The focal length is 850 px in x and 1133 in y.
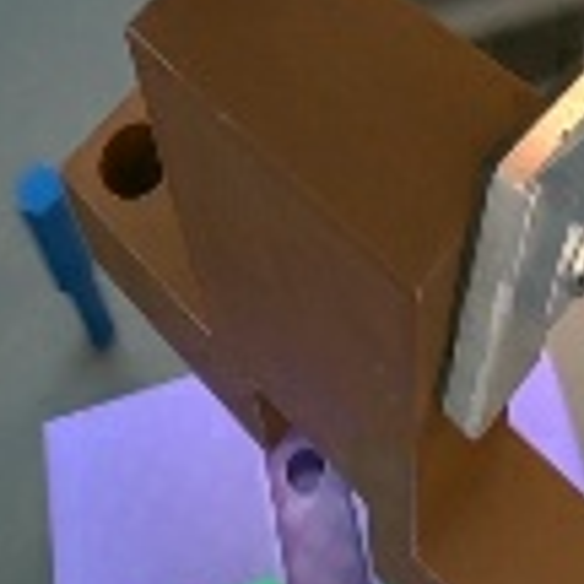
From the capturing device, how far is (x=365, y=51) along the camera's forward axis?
0.474 ft

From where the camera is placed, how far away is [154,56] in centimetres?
15.0

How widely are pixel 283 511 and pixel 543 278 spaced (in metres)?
0.276

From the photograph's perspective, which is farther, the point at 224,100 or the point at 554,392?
the point at 554,392

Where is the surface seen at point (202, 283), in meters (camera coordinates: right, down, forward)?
(-0.021, -0.001, 0.196)

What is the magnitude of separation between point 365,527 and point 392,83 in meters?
0.245

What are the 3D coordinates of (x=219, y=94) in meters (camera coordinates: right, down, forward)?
(-0.012, -0.024, 0.144)

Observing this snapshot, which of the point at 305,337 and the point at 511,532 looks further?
the point at 511,532

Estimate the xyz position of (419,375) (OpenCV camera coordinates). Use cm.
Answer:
(2.0, 1.0, 13.6)

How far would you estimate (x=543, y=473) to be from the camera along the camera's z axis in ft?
0.626

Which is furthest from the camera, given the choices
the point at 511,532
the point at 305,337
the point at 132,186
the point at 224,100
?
the point at 132,186

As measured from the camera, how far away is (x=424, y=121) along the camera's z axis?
0.137 m

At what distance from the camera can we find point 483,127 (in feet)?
0.442

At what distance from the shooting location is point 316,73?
0.471 feet

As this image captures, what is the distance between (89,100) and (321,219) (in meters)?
0.439

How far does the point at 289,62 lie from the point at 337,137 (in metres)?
0.015

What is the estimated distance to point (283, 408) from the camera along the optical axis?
20.1 cm

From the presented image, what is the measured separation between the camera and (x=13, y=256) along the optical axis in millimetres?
501

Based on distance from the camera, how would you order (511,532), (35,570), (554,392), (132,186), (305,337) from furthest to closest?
(35,570), (554,392), (132,186), (511,532), (305,337)

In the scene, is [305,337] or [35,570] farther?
[35,570]

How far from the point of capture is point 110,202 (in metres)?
0.240

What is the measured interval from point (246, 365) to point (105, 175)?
0.235 feet
